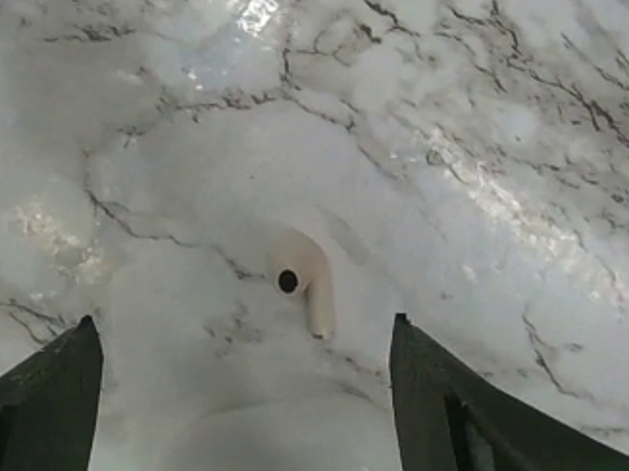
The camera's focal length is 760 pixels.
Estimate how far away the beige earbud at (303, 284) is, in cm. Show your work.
Actual size ≈ 2.9 cm
Edge pixels: (295, 228), (310, 331)
Apparent size = √((310 - 295)² + (331 - 228)²) = 104 px
Distance = focal length · actual size / apparent size = 760 · 2.9 / 104 = 21.2 cm
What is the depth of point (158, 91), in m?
0.20
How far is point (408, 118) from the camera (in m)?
0.20
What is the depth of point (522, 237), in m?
0.21
